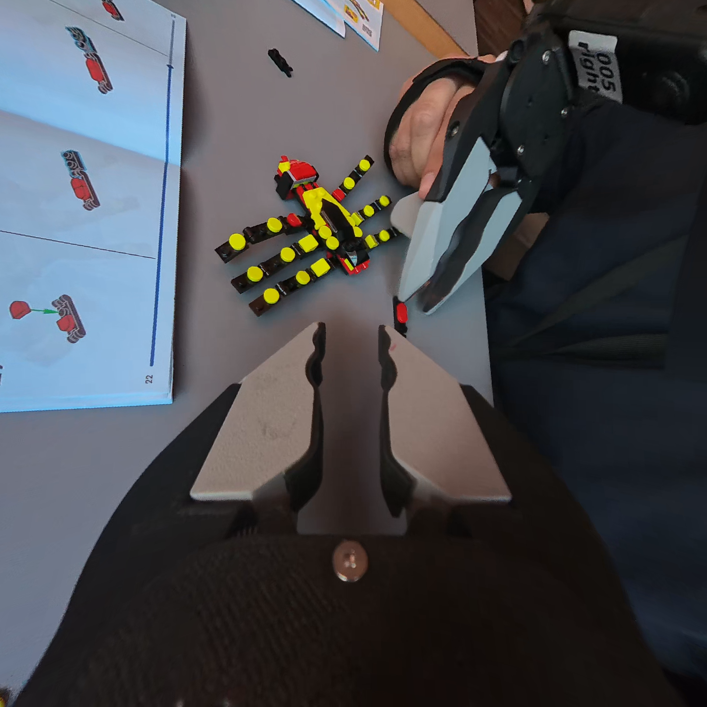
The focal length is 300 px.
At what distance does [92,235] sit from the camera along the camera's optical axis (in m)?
0.129

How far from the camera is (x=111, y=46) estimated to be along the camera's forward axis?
0.152m

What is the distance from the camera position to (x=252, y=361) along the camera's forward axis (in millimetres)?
159

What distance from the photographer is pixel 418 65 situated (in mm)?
367

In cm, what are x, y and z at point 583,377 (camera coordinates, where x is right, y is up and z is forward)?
(17.7, -1.8, 22.8)

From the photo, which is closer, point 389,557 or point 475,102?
point 389,557

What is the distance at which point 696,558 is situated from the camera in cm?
17.5

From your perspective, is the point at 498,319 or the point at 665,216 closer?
the point at 665,216

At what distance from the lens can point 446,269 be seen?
0.221 metres

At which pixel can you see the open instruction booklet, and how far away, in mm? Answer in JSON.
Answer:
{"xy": [84, 191], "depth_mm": 132}

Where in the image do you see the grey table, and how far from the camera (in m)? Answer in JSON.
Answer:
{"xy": [237, 115], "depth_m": 0.201}

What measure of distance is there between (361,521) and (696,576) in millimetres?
201

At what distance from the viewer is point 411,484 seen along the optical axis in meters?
0.068

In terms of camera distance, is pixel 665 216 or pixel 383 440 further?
pixel 665 216

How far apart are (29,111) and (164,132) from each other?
0.053m

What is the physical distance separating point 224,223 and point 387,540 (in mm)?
183

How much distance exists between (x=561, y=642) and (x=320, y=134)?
0.980 feet

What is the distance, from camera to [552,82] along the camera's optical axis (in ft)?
0.561

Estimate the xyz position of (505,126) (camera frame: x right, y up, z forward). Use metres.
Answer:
(0.086, 0.129, 0.169)
